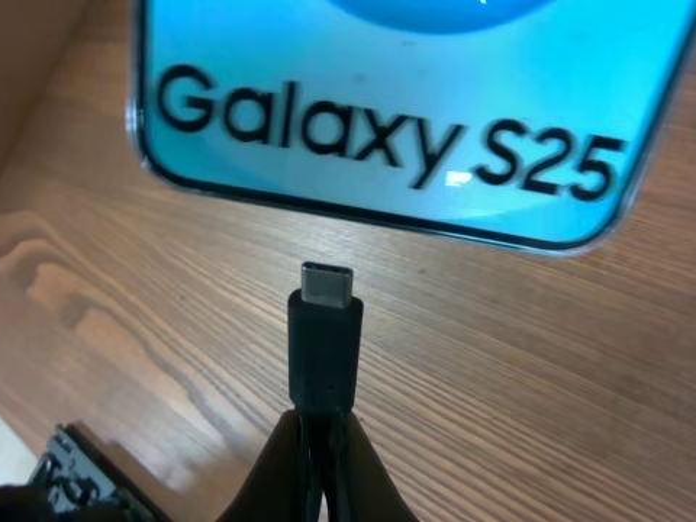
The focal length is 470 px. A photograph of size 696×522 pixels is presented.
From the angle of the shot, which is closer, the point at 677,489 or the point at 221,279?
the point at 677,489

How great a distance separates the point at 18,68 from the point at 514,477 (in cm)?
82.4

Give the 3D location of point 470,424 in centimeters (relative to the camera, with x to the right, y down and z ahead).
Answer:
(8.9, 11.9, 34.8)

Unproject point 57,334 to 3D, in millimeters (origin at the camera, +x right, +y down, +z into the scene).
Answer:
(-356, 90, 552)

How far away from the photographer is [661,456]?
301mm

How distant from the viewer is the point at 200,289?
481 millimetres

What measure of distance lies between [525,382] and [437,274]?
0.103 m

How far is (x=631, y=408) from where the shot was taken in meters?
0.314

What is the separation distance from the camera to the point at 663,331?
318mm

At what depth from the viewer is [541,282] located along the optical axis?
13.98 inches

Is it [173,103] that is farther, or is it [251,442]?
[251,442]

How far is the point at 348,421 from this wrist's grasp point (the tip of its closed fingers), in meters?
0.013

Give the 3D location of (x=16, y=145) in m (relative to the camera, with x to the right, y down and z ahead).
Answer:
(-0.523, -0.182, 0.705)

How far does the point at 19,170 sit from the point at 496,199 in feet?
2.688

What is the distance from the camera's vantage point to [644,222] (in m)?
0.340

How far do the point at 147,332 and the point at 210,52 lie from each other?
0.489 m

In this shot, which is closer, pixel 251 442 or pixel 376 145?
pixel 376 145

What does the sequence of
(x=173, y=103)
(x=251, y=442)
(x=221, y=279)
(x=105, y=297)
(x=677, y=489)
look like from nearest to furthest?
(x=173, y=103)
(x=677, y=489)
(x=251, y=442)
(x=221, y=279)
(x=105, y=297)

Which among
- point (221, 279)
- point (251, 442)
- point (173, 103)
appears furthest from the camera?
point (221, 279)

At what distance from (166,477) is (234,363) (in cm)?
12.8

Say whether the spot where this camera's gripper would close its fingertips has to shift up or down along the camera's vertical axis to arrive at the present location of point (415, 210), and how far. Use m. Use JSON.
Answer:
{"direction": "up", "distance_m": 0.042}

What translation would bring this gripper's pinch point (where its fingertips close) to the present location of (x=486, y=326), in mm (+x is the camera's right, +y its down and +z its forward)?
(110, 15, 267)

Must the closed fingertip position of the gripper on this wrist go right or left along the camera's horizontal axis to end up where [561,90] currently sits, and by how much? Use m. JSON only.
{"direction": "right", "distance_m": 0.033}

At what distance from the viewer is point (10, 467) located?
1.673 metres

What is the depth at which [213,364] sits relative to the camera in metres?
0.450

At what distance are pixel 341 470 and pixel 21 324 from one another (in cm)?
67.3

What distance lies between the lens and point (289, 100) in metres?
0.061
